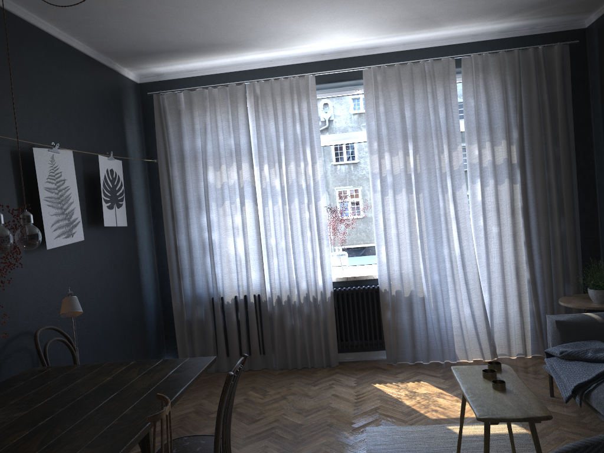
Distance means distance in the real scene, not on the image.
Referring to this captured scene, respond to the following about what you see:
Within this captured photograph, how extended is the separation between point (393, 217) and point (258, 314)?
1.60 m

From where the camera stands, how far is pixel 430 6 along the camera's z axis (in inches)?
160

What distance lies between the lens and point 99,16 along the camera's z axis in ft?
12.1

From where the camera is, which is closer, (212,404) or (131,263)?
(212,404)

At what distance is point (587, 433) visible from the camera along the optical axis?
3182 millimetres

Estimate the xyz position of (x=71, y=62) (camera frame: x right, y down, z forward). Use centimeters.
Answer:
(-179, -133, 405)

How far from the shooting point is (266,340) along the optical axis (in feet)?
16.7

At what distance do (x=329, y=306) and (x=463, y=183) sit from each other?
5.53 ft

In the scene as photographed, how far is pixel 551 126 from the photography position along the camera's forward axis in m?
4.64

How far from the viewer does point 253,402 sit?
4.23m

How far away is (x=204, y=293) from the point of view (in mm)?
5115

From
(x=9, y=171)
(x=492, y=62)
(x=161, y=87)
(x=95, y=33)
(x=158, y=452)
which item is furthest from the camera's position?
(x=161, y=87)

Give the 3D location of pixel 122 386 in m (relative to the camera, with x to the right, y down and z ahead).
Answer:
(-0.87, 0.74, 2.54)

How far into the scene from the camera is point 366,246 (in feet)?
17.4

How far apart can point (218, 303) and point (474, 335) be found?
244 cm

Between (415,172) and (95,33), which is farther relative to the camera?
(415,172)

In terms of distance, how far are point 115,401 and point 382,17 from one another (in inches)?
136

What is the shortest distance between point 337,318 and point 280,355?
0.67m

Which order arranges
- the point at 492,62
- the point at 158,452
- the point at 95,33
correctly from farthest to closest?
1. the point at 492,62
2. the point at 95,33
3. the point at 158,452

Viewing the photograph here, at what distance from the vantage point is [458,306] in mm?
4779

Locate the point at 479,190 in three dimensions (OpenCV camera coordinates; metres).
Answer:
(1.62, -0.40, 4.78)

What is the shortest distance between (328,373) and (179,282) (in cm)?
169

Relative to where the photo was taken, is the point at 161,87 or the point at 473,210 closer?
the point at 473,210
